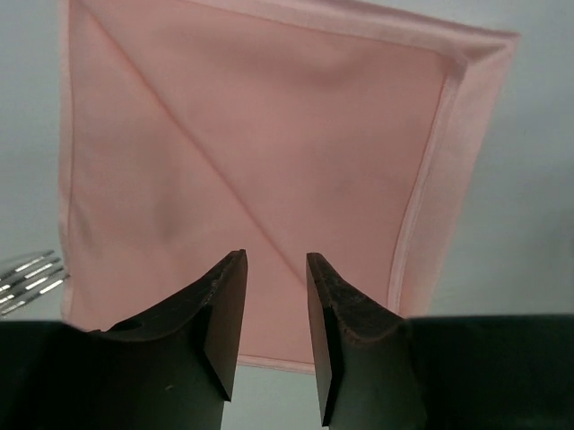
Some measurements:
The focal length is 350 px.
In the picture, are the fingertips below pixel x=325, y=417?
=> no
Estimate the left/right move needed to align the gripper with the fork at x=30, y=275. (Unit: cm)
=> 16.6cm left
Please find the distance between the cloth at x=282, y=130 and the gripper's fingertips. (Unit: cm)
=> 9.1cm
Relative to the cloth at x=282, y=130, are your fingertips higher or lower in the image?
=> lower
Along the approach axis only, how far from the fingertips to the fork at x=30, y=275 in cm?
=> 3.6cm
